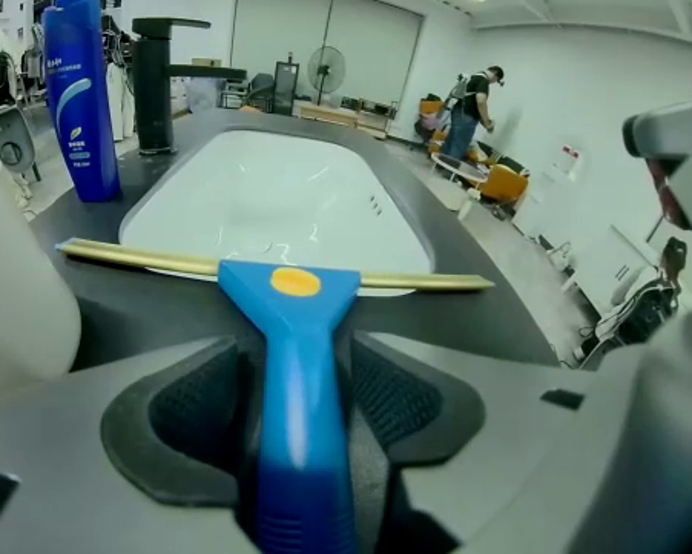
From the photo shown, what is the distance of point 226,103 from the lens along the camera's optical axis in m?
3.005

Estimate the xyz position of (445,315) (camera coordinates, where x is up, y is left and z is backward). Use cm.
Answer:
(-3.1, -7.8, -18.3)

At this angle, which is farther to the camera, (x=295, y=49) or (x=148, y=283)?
(x=295, y=49)

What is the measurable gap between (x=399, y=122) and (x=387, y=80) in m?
0.881

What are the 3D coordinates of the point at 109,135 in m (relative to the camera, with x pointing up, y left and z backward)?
(0.119, 0.209, -0.112)

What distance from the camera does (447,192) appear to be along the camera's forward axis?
2.199 meters

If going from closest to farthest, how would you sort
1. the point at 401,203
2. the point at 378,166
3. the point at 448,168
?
the point at 401,203 < the point at 378,166 < the point at 448,168

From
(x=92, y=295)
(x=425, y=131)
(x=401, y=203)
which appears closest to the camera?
(x=92, y=295)

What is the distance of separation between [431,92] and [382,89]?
3.516ft

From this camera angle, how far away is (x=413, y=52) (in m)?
3.162

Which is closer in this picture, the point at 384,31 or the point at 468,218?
the point at 468,218

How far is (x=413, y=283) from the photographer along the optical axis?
0.180 meters

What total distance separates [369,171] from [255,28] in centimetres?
475.4

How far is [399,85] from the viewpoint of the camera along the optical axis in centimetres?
359.7

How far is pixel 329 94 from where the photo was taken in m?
3.465

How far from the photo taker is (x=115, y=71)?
952 mm

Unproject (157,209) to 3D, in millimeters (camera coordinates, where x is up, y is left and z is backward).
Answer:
(59, 180, -168)

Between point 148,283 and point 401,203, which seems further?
point 401,203

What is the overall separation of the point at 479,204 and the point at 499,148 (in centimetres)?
135.7

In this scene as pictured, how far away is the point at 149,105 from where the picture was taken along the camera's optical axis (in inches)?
6.87

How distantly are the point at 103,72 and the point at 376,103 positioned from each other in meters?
4.967

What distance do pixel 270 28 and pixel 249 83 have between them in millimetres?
1121

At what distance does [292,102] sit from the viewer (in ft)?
9.949
